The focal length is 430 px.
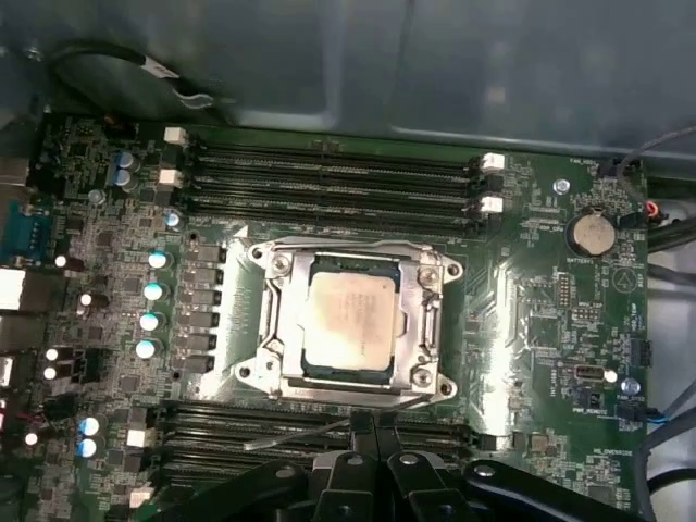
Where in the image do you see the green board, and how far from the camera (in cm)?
[545,315], 20.6 cm

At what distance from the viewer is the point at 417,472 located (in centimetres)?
10.5

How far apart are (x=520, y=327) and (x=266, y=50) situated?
16.3 cm

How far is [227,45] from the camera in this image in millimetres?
158

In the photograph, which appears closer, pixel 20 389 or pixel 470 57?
pixel 470 57

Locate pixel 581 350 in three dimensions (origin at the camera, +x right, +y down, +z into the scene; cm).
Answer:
(11.3, 4.0, 20.4)

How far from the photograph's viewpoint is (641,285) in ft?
0.684

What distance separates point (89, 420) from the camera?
0.189 meters

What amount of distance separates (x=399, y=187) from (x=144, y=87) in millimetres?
123

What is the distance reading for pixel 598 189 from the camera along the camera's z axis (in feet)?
0.701

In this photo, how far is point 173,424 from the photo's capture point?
0.193 meters

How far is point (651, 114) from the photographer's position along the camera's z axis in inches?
6.93

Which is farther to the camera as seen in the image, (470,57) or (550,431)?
(550,431)

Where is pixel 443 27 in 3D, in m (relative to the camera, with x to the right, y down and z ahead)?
(0.031, -0.075, 0.135)

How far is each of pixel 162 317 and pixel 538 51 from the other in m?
0.188

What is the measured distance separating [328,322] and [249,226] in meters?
0.060

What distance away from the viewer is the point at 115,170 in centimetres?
21.1

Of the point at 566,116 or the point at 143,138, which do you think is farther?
the point at 143,138
